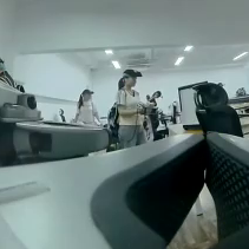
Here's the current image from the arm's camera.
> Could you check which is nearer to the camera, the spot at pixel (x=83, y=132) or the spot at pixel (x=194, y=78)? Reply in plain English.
Between the spot at pixel (x=83, y=132) and the spot at pixel (x=194, y=78), the one closer to the camera is the spot at pixel (x=83, y=132).
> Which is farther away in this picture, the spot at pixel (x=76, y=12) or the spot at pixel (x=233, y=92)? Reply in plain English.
When the spot at pixel (x=76, y=12) and the spot at pixel (x=233, y=92) are compared by camera distance, the farther is the spot at pixel (x=233, y=92).
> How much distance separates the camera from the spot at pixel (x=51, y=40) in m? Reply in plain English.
The camera sees the spot at pixel (x=51, y=40) at a depth of 3.27 m.
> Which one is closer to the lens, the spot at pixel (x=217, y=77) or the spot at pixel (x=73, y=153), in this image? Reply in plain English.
Of the spot at pixel (x=217, y=77) and the spot at pixel (x=73, y=153), the camera is closer to the spot at pixel (x=73, y=153).
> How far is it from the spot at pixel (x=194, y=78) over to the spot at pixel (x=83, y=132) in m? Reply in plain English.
The distance from the spot at pixel (x=194, y=78) to the spot at pixel (x=83, y=132) is 5.83 m.
